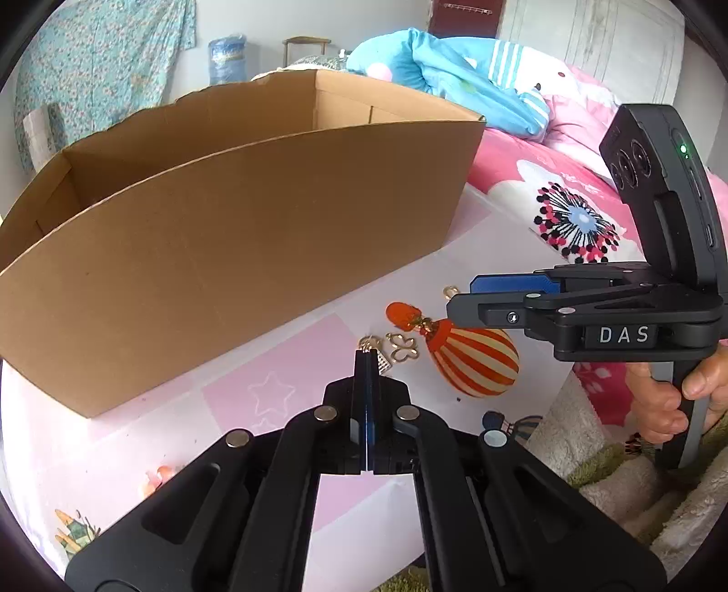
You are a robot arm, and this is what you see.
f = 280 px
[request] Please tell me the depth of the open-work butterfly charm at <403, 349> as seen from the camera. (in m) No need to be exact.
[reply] About 0.17 meters.
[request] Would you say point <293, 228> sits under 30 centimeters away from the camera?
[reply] Yes.
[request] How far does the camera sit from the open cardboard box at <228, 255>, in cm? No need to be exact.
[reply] About 10 centimeters.
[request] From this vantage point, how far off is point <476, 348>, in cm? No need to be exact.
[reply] About 18 centimeters.
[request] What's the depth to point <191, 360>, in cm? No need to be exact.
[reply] About 14 centimeters.
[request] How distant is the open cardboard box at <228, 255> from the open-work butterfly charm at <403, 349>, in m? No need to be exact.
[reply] About 0.12 meters.
